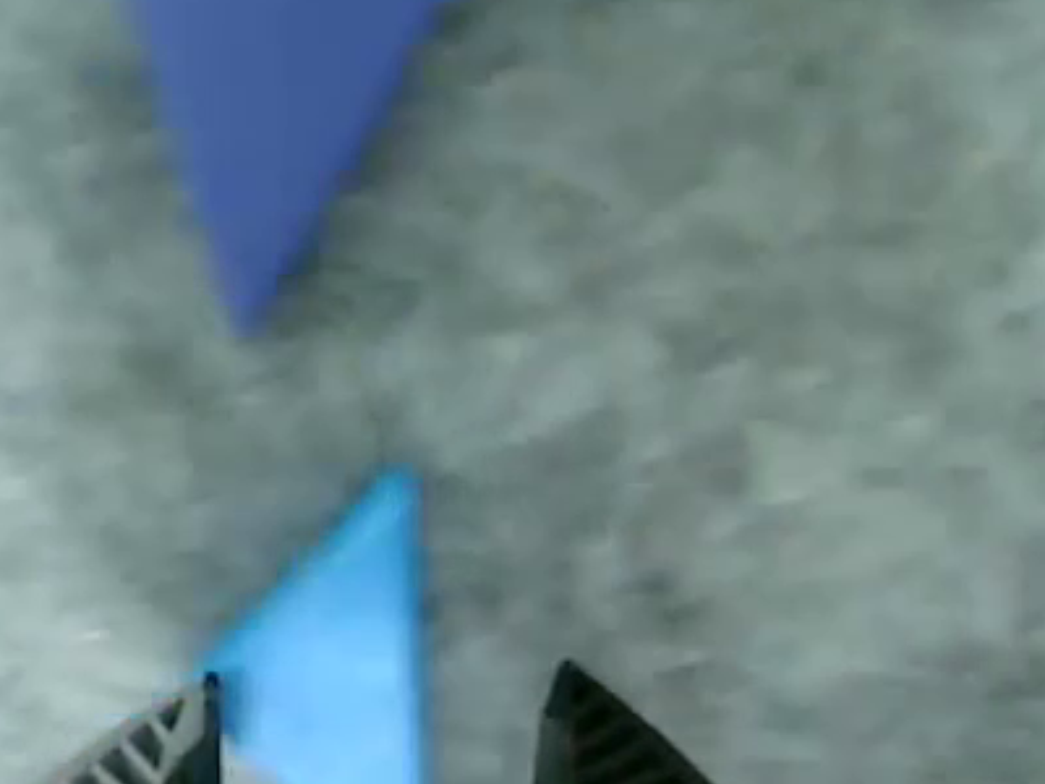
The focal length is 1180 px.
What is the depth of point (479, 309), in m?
0.111
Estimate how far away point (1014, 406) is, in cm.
11.7
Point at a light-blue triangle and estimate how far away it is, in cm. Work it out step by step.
Position in the image: (338, 665)
Edges: (226, 682), (424, 676)
Apparent size = sqrt((424 - 226)**2 + (682 - 676)**2) = 198 px
Actual size ~ 2.0 cm
Distance from the camera = focal length * actual size / apparent size = 1180 * 2.0 / 198 = 11.9 cm
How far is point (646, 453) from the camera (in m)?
0.117
